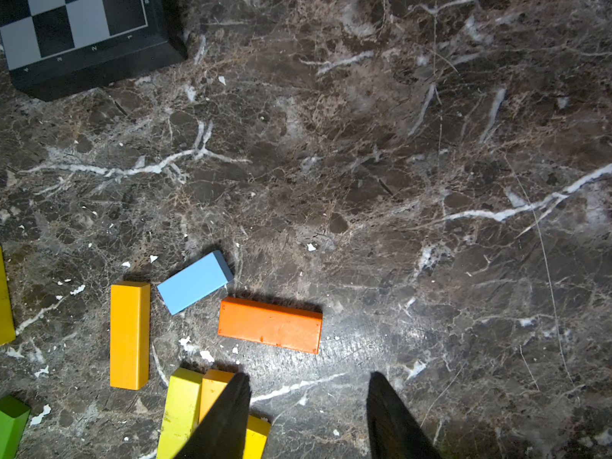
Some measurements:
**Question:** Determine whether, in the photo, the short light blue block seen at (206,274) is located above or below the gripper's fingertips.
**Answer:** above

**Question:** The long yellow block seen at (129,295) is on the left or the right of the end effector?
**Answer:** left

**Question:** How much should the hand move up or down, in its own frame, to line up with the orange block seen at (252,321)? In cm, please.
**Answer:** 7.1 down

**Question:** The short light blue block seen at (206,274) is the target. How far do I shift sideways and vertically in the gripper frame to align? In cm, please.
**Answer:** 8.6 left, 3.9 down

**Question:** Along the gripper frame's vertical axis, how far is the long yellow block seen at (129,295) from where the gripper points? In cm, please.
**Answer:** 5.9 down

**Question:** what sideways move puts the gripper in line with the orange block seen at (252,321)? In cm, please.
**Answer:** 4.7 left

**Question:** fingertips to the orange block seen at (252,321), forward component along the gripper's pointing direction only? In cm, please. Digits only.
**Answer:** 10.2

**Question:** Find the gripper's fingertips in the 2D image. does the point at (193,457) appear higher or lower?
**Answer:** lower

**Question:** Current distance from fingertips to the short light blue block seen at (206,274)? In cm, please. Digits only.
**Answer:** 15.2

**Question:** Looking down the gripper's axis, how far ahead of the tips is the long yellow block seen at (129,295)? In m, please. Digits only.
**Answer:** 0.118

